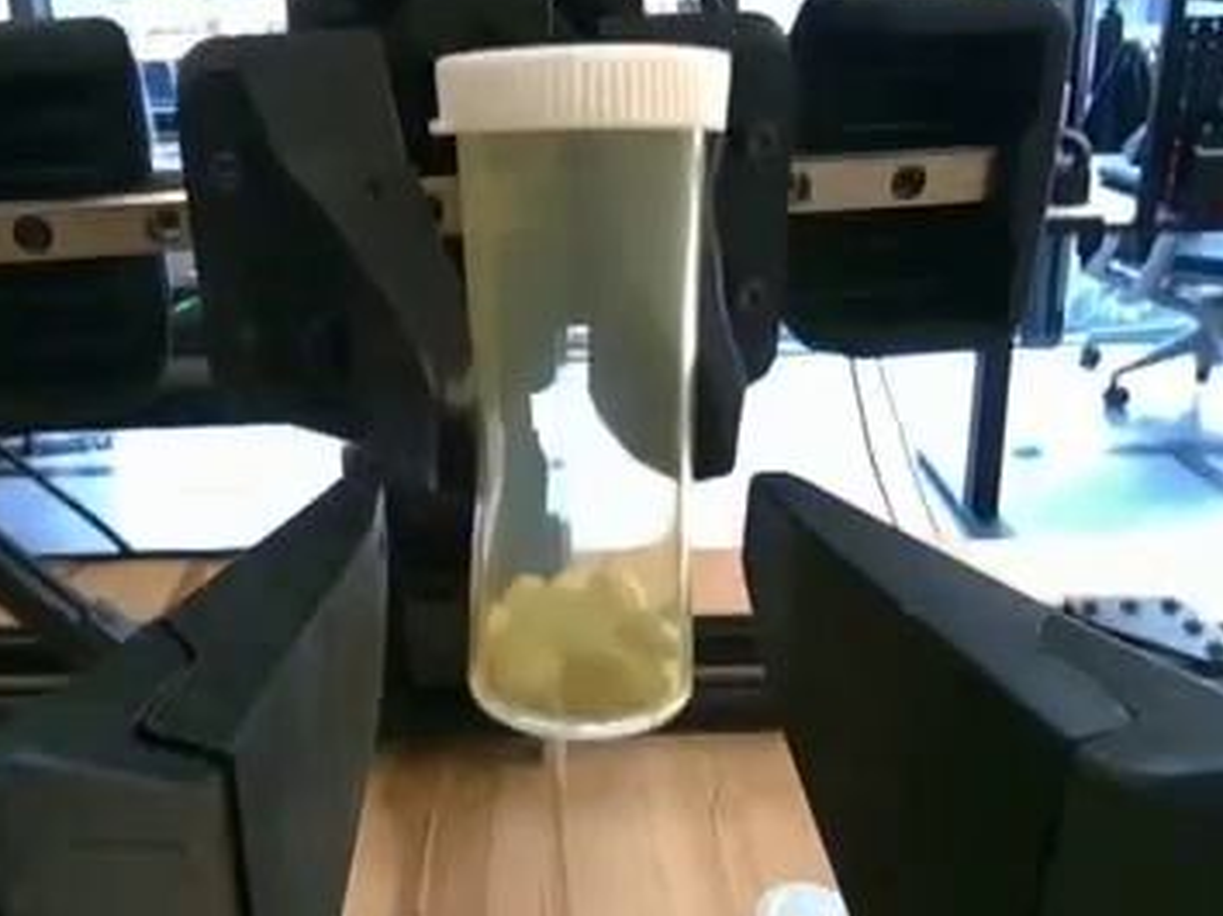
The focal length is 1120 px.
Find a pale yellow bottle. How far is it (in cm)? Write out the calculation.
Pixel: (582, 119)
Edges: (582, 46), (582, 737)
Apparent size = 737 − 46 = 691 px
Actual size ≈ 6.0 cm
Depth = focal length × actual size / apparent size = 1120 × 6.0 / 691 = 9.7 cm
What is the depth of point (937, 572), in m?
0.082
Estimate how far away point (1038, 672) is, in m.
0.067
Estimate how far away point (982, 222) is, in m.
0.200
